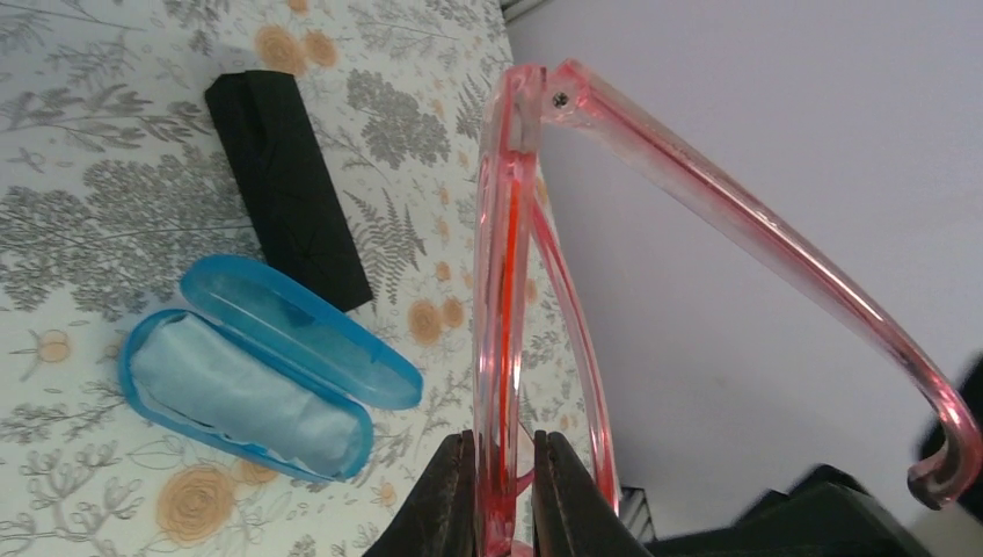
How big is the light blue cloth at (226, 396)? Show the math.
True size ≈ 13.8 cm
Endpoints: (143, 343), (341, 469)
Size in the image = √((341 − 143)² + (469 − 343)²) = 235 px
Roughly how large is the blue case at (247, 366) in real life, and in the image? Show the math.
True size ≈ 15.6 cm
Endpoints: (160, 311), (371, 446)
Size in the image = √((371 − 160)² + (446 − 311)²) = 250 px
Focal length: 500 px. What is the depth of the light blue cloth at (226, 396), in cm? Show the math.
Depth = focal length × true size ÷ size in the image = 500 × 13.8 ÷ 235 = 29.4 cm
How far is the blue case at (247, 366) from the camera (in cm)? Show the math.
Depth = focal length × true size ÷ size in the image = 500 × 15.6 ÷ 250 = 31.2 cm
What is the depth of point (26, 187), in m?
0.237
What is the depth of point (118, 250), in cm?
26.2
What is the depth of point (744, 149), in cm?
59.0
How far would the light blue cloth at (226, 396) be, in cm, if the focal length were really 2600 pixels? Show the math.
Depth = focal length × true size ÷ size in the image = 2600 × 13.8 ÷ 235 = 152.7 cm
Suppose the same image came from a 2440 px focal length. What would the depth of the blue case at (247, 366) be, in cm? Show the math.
Depth = focal length × true size ÷ size in the image = 2440 × 15.6 ÷ 250 = 152.3 cm
